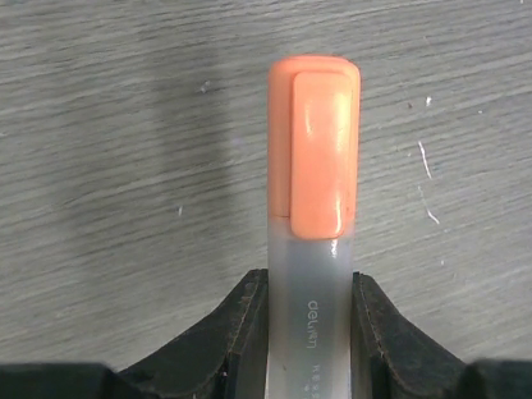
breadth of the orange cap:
0.02 m
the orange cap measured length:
0.04 m
